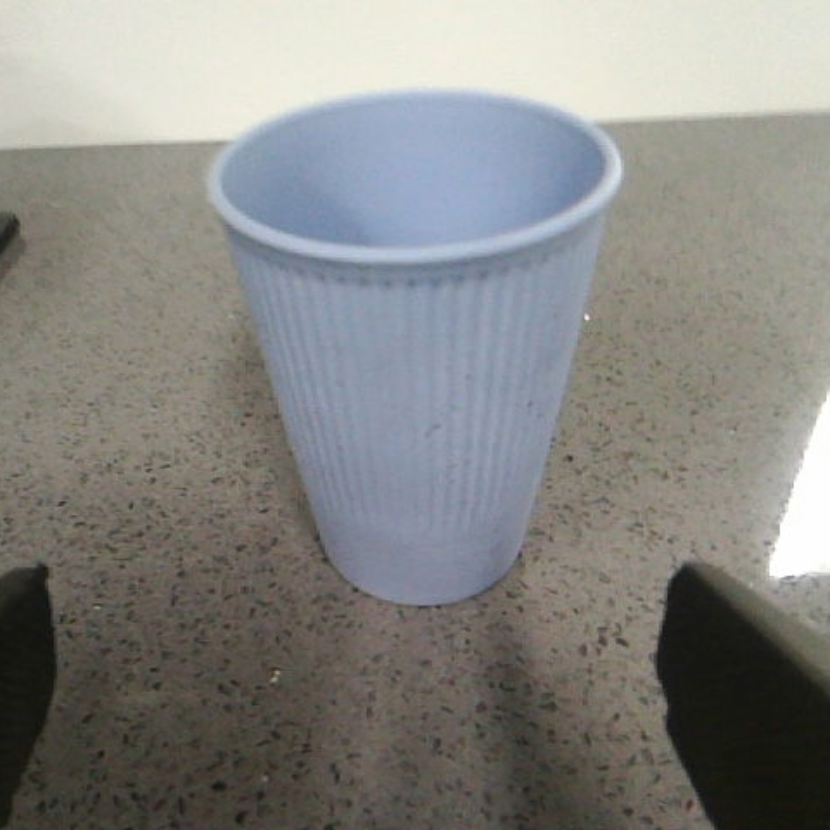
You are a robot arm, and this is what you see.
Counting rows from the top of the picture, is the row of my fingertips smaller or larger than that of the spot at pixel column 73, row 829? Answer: smaller
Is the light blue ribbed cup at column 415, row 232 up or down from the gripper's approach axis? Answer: up
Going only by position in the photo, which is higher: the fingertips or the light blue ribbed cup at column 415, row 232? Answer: the light blue ribbed cup at column 415, row 232
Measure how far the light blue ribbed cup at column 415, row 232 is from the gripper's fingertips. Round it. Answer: 12 cm
